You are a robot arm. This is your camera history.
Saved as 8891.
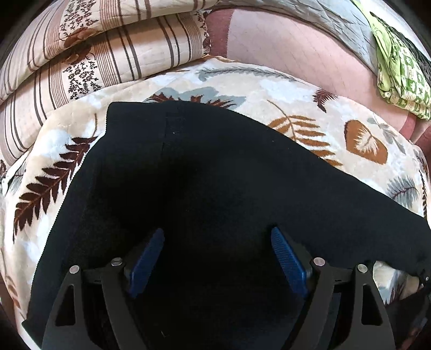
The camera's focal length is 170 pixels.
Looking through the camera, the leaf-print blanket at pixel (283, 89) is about 0.258 m away.
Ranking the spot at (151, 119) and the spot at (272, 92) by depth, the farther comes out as the spot at (272, 92).
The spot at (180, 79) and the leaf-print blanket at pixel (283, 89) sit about 0.184 m from each other.
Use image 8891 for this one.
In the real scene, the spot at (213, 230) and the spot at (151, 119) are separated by 0.098 m, point to point.
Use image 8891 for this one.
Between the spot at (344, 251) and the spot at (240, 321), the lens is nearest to the spot at (240, 321).
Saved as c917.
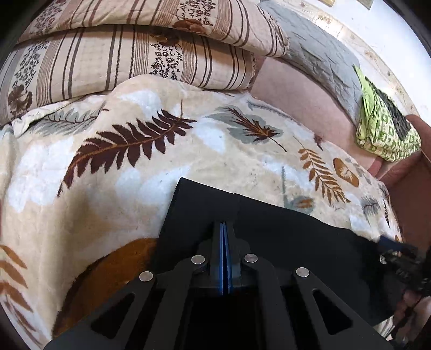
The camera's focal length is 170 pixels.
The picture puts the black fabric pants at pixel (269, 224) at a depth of 0.147 m.
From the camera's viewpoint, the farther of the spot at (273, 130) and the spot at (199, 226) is the spot at (273, 130).
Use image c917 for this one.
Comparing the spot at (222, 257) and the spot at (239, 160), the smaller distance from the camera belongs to the spot at (222, 257).
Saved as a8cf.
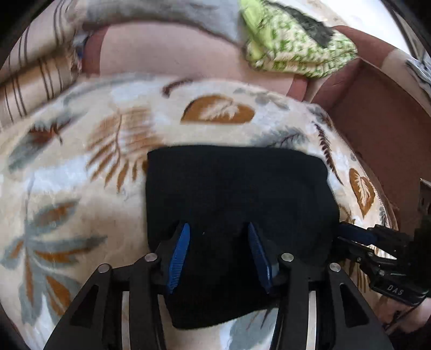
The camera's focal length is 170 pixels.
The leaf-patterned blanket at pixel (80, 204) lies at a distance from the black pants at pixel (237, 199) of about 0.149 m.
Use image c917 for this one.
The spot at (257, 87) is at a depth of 0.505 m.
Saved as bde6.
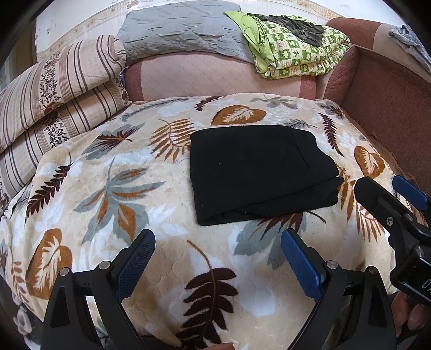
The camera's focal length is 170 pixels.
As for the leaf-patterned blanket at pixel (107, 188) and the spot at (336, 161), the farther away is the spot at (336, 161).
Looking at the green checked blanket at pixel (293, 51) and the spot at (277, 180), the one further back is the green checked blanket at pixel (293, 51).
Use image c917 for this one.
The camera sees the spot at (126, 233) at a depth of 0.099 m.
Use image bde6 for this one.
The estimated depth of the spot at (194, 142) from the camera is 0.256 m.
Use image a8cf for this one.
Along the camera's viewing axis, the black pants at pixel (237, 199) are 0.132 m out.
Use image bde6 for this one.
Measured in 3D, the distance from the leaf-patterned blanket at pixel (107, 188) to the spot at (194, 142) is 0.160 m.
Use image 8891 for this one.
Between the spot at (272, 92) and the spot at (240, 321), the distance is 0.304 m.
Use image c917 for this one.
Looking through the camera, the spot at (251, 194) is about 0.177 m away.
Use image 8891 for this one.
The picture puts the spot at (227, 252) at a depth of 0.103 m.
